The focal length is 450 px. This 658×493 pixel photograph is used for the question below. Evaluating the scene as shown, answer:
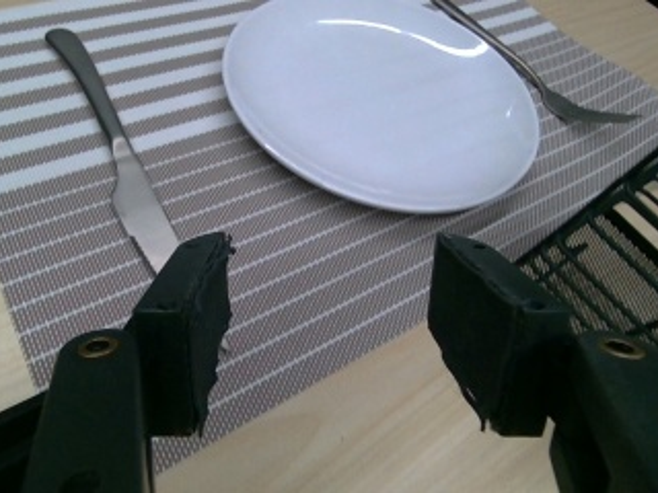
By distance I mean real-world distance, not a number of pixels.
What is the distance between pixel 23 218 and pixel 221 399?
12.8 centimetres

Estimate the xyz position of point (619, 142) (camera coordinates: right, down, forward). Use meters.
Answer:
(0.203, -0.073, 0.328)

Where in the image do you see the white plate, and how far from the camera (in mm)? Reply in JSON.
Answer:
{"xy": [383, 97], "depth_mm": 293}

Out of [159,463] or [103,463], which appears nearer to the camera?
[103,463]

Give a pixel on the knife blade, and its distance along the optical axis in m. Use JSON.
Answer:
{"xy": [134, 194], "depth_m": 0.217}

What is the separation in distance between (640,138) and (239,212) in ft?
0.960

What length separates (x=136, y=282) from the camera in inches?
7.76

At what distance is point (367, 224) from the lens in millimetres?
242

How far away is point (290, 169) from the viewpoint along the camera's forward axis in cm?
23.1

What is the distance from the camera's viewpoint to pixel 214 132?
0.833 ft

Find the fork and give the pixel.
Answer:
(531, 79)

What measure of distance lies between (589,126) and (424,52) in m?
0.128

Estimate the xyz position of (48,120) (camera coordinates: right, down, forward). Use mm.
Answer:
(-155, -70, 234)

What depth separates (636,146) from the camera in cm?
32.8

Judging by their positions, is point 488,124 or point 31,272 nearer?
point 31,272

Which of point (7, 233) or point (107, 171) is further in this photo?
point (107, 171)

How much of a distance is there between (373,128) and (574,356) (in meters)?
0.223

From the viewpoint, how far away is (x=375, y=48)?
12.50 inches

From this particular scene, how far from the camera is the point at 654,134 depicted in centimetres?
33.8

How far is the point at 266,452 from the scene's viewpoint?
17.3 cm
